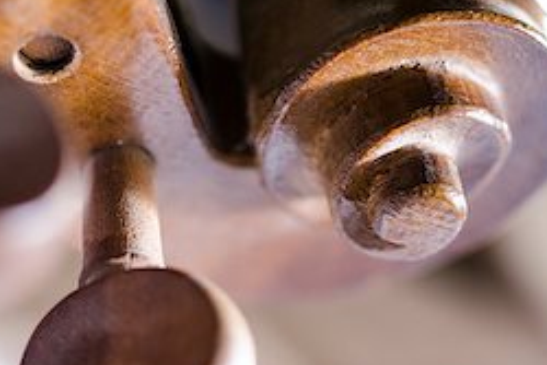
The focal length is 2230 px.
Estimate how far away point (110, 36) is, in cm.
19.8
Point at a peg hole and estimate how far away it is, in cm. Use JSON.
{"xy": [47, 57], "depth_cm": 20.2}
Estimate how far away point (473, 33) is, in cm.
19.3
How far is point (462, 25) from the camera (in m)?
0.19
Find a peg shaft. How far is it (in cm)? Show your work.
Location: (121, 213)
Edge pixels: (112, 272), (127, 145)
Apparent size = √((127 - 112)² + (272 - 145)²) = 128 px
Actual size ≈ 1.1 cm
Distance = focal length × actual size / apparent size = 2230 × 1.1 / 128 = 19.2 cm
